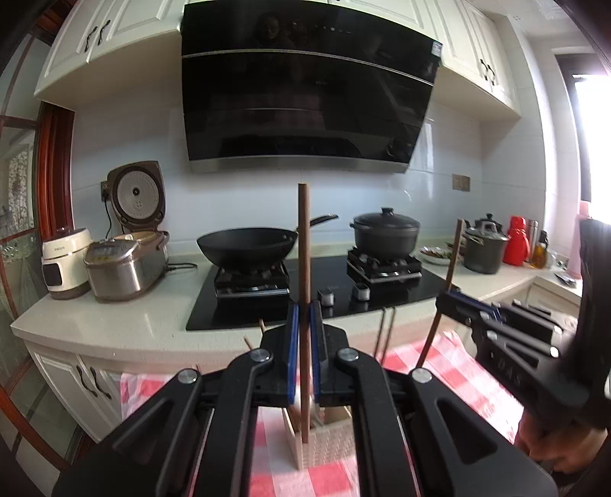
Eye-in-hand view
How far is the counter at pixel (115, 325) from where the picture was taken?
(1) 35 inches (2) 18 inches
Answer: (2)
How far is the lidded pot at pixel (386, 233) from where the picture was taken?
(1) 27 inches (2) 49 inches (3) 89 inches
Answer: (1)
How far is the white slotted utensil basket at pixel (325, 440) from where the picture was taken?
(1) 19 inches (2) 40 inches (3) 9 inches
Answer: (3)
How far is the spot at (161, 77) from where the picture was taken?
(1) 12 inches (2) 6 inches (3) 26 inches
Answer: (3)
How far is the grey pot at pixel (483, 245) from where the picture was taken?
(1) 41 inches (2) 83 inches (3) 58 inches (4) 29 inches
Answer: (4)
How far is the spot at (444, 90) from where the picture was taken?
(1) 32 inches (2) 50 inches
Answer: (1)
